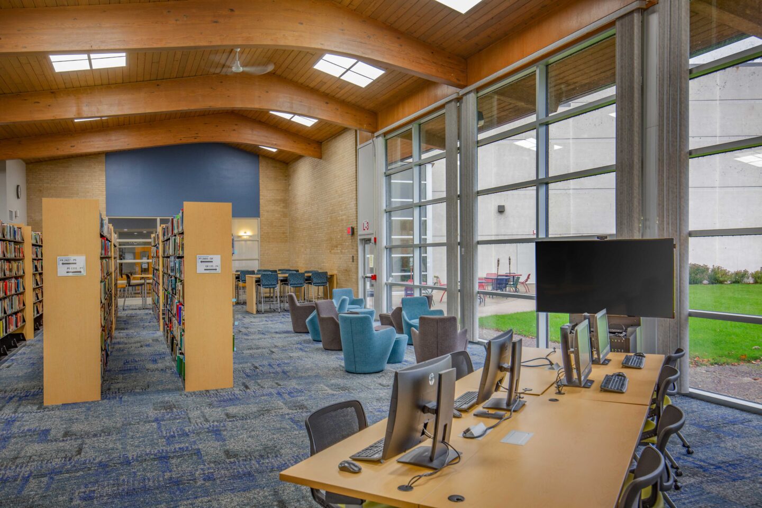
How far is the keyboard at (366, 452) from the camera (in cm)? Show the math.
Endpoints: (350, 458), (384, 438)
True span ≈ 16.8 cm
Span in pixels = √((384 − 350)² + (458 − 438)²) = 39 px
Focal length ≈ 520 px
Depth = focal length × true span / span in pixels = 520 × 16.8 / 39 = 224.0 cm
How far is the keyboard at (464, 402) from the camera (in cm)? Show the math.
Endpoints: (454, 408), (478, 393)
True span ≈ 16.5 cm
Span in pixels = √((478 − 454)² + (408 − 393)²) = 28 px
Depth = focal length × true span / span in pixels = 520 × 16.5 / 28 = 306.4 cm
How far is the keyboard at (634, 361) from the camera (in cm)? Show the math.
Endpoints: (622, 360), (644, 363)
True span ≈ 18.1 cm
Span in pixels = √((644 − 622)² + (363 − 360)²) = 22 px
Depth = focal length × true span / span in pixels = 520 × 18.1 / 22 = 427.8 cm
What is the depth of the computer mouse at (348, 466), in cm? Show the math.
Endpoints: (338, 463), (362, 469)
True span ≈ 9.7 cm
Span in pixels = √((362 − 338)² + (469 − 463)²) = 25 px
Depth = focal length × true span / span in pixels = 520 × 9.7 / 25 = 201.8 cm
